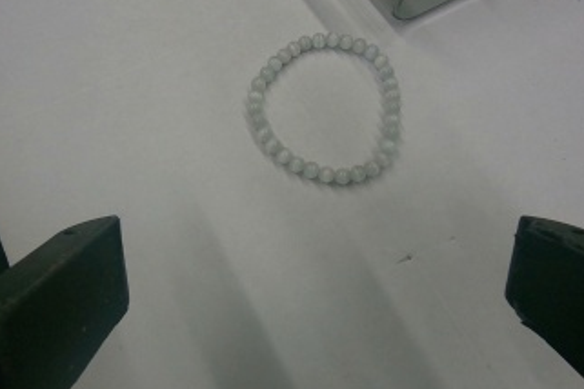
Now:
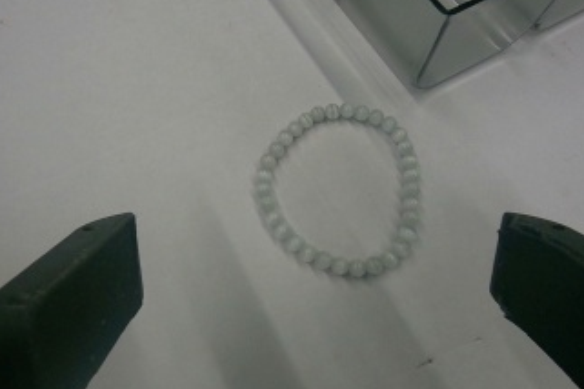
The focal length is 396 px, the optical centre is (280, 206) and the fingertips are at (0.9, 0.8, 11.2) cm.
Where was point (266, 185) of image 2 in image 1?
[257, 104]
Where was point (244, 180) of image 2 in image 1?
[237, 103]
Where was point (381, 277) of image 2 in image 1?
[364, 184]
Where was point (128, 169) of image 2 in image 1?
[126, 94]
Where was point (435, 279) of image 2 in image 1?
[414, 186]
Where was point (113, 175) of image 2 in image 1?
[113, 99]
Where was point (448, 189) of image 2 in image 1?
[426, 110]
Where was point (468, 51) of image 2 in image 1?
out of view
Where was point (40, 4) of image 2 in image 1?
out of view
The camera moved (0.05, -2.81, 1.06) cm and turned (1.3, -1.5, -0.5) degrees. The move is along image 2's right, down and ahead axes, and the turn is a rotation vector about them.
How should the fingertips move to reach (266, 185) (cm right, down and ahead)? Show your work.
Same point in image 1: (257, 104)
Lens distortion: small
Without the rotation = (257, 104) rotated by (-1.3, 1.5, 0.5) degrees = (268, 113)
Disparity in y = 113 - 185 = -72 px
Pixels from centre = 113 - 206 = -93 px
Depth = (focal length * move down - pixels from centre * move ahead) / disparity = (396 * (-2.81) - (-93) * 1.06) / (-72) = (-1112.76 - (-98.58)) / (-72) = -1014.18 / (-72) = 14.1 cm
Right of the camera = (x - centre x) * depth / focal length = (266 - 280) * 14.1 / 396 = -0.5 cm
Down from the camera = (y - centre y) * depth / focal length = (185 - 206) * 14.1 / 396 = -0.7 cm
From the fingertips = (right, down, depth) - fingertips = (-0.5, -0.7, 14.1) - (0.9, 0.8, 11.2) = (-1.4, -1.5, 2.9) cm
If I closed now, would that point be between the fingertips? no
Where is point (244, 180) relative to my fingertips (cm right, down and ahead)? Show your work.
Same point in image 1: (237, 103)
Lens distortion: small
Without the rotation = (237, 103) rotated by (-1.3, 1.5, 0.5) degrees = (249, 112)
Disparity in y = 112 - 180 = -68 px
Pixels from centre = 112 - 206 = -94 px
Depth = (focal length * move down - pixels from centre * move ahead) / disparity = (396 * (-2.81) - (-94) * 1.06) / (-68) = (-1112.76 - (-99.64)) / (-68) = -1013.12 / (-68) = 14.9 cm
Right of the camera = (x - centre x) * depth / focal length = (244 - 280) * 14.9 / 396 = -1.4 cm
Down from the camera = (y - centre y) * depth / focal length = (180 - 206) * 14.9 / 396 = -1.0 cm
From the fingertips = (right, down, depth) - fingertips = (-1.4, -1.0, 14.9) - (0.9, 0.8, 11.2) = (-2.3, -1.8, 3.7) cm
If I closed now, would that point be between the fingertips? no
